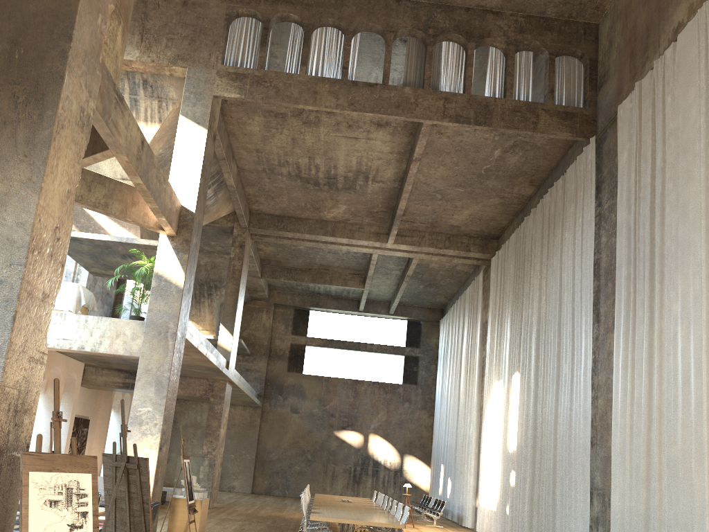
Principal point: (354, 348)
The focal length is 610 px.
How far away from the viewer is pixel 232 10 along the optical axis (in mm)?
12813

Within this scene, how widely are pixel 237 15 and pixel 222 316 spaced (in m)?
8.73

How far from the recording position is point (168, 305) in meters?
11.6

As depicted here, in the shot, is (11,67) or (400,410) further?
(400,410)

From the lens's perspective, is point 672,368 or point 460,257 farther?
point 460,257

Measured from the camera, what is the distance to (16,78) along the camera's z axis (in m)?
4.89

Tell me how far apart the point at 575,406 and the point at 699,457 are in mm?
4075

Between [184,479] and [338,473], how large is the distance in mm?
17049

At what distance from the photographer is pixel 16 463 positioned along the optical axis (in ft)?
15.7

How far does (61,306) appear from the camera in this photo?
41.0 ft

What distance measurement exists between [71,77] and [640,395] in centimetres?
866

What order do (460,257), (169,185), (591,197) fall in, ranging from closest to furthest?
(169,185), (591,197), (460,257)

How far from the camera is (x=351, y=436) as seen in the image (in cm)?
2794

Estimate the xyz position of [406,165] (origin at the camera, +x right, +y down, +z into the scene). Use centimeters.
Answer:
(134, -468, 1563)

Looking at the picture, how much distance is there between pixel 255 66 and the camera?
12.9m

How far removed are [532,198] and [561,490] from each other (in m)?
8.36

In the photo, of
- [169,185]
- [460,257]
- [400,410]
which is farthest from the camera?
[400,410]

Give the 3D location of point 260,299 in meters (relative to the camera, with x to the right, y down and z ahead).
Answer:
(-4.37, -2.27, 28.36)

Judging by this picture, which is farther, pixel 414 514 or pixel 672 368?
pixel 414 514

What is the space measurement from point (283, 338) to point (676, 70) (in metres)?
21.3

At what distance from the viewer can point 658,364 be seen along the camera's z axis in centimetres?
898

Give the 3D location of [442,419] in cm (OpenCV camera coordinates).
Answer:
(367, 296, 2530)

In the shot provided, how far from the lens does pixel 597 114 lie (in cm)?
1275
